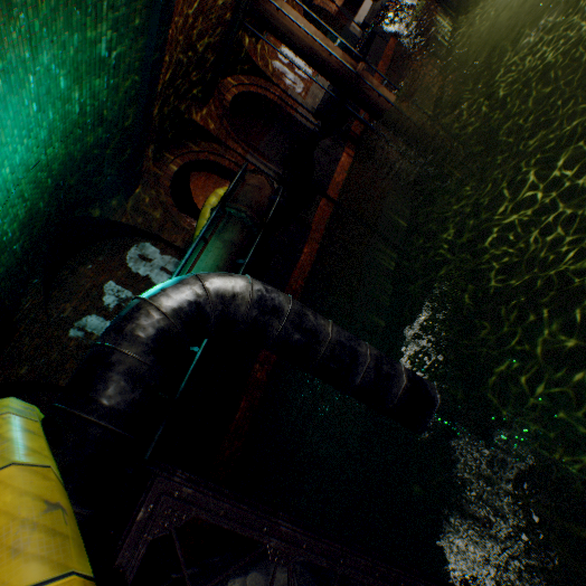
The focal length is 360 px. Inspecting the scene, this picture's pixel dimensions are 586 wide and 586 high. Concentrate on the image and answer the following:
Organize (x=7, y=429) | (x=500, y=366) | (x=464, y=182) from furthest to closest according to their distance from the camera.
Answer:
(x=464, y=182)
(x=500, y=366)
(x=7, y=429)

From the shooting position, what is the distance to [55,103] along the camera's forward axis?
544 centimetres

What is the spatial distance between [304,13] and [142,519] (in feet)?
83.9

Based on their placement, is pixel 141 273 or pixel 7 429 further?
pixel 141 273

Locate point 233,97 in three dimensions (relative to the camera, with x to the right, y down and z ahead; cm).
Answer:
(-258, -827, 1539)

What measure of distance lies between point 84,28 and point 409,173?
13.5 m

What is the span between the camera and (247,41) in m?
14.7

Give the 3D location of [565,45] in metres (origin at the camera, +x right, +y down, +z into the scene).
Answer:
(9.78, -8.90, 13.41)

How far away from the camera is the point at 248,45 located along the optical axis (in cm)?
1488

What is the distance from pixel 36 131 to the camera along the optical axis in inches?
211

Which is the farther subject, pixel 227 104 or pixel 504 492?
pixel 227 104

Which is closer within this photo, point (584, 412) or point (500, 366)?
point (584, 412)

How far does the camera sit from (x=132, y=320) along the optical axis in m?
2.76

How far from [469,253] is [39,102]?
36.4ft

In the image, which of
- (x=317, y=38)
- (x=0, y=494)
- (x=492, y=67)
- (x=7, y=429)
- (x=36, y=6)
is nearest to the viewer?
(x=0, y=494)

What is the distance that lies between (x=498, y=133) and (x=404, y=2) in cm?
1339

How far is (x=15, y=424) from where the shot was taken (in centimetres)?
168

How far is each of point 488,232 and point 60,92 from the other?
11235 millimetres

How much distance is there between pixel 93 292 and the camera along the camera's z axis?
9855mm

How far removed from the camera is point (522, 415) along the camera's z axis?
7.44 metres

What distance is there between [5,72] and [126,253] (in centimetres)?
687

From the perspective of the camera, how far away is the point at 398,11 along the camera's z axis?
2069 centimetres

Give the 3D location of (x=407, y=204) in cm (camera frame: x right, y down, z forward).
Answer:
(459, -355, 1466)
